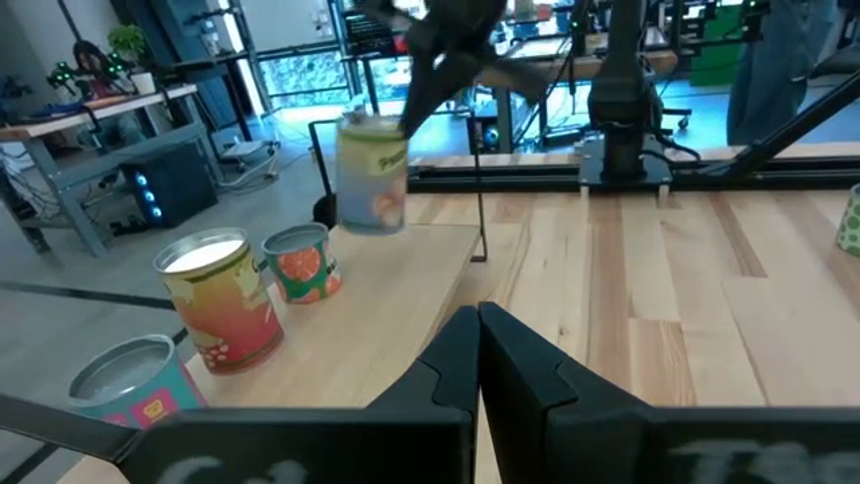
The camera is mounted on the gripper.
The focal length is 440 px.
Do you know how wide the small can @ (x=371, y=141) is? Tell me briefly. Best guess: 63 millimetres.
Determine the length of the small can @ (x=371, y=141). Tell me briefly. close to 113 millimetres
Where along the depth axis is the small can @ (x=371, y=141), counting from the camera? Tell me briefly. Estimated at 387 millimetres.
